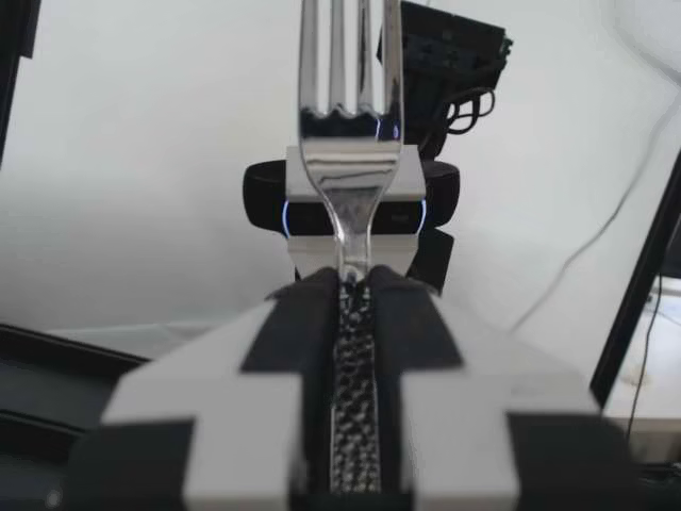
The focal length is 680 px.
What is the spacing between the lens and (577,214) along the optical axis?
2.896 feet

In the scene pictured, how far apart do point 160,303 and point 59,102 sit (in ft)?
0.908

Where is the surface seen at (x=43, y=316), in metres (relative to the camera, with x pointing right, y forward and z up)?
(-0.406, 0.865, -0.083)

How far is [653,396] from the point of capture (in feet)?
3.442

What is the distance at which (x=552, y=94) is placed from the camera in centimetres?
82.9

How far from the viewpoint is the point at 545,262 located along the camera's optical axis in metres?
0.897

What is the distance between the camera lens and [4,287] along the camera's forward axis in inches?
33.45

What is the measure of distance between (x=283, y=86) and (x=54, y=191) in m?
0.307

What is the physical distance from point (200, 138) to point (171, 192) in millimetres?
77

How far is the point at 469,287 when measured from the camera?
889mm

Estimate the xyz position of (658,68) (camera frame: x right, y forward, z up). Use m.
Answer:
(0.367, 0.840, 0.228)

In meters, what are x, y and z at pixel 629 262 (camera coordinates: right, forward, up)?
(0.361, 0.916, -0.014)

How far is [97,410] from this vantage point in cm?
67.5

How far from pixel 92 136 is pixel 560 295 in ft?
2.069

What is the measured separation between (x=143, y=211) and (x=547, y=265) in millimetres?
526

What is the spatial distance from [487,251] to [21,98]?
1.948 feet

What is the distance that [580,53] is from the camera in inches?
32.26

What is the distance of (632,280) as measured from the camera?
3.012ft
